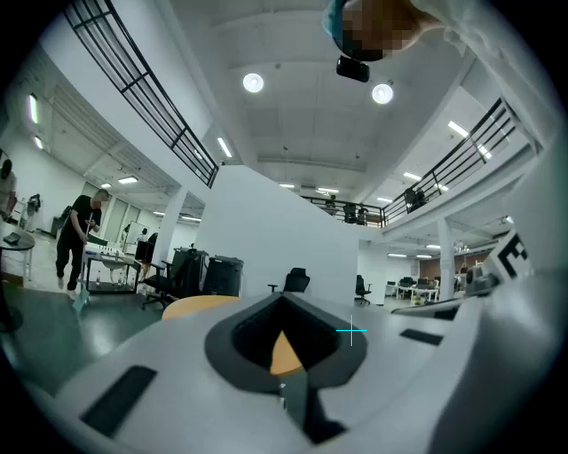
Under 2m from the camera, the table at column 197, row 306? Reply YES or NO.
YES.
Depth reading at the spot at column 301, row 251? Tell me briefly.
Maybe 2.75m.
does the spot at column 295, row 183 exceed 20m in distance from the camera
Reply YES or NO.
NO.
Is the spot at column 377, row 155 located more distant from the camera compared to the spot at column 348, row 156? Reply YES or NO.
NO.
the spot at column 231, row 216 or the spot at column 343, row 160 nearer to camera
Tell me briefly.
The spot at column 231, row 216 is closer.
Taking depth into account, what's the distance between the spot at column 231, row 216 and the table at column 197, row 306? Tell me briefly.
Around 2.59m, point to point.
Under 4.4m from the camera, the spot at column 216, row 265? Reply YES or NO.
YES.
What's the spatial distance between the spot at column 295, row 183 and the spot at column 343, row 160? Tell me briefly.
Around 3.09m.
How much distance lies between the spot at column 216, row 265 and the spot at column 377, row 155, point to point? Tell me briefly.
Roughly 6.69m.
